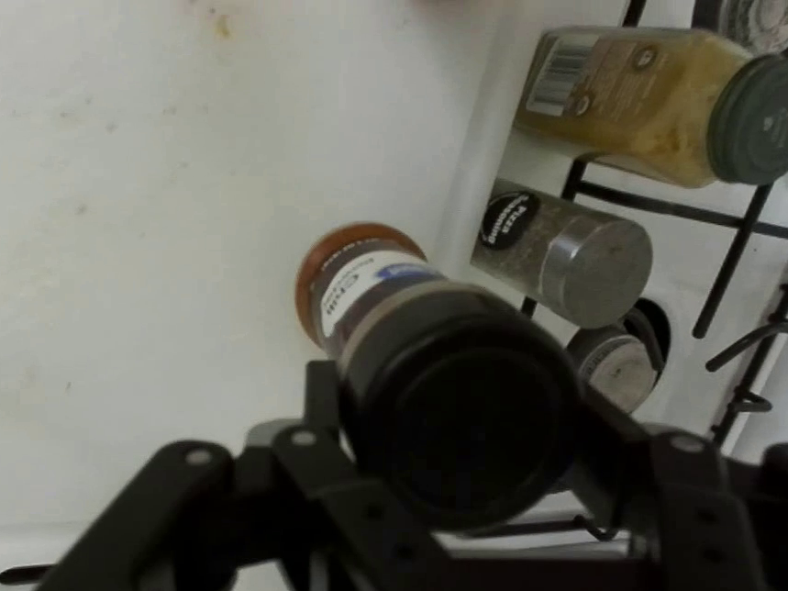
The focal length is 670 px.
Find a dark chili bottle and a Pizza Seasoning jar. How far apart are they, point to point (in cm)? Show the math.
Dark chili bottle: at (364, 289), depth ≈ 17.5 cm
Pizza Seasoning jar: at (560, 252), depth ≈ 25.5 cm
Difference in the image plane ≈ 8.3 cm
Depth difference = 25.5 - 17.5 = 8.0 cm
Straight-line distance = √(difference in the image plane² + depth difference²) = √(8.3² + 8.0²) = 11.5 cm
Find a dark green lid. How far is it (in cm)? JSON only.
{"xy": [767, 121], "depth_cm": 22.9}
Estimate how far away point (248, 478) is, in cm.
11.9
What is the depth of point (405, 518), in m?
0.09
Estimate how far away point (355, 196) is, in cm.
26.0
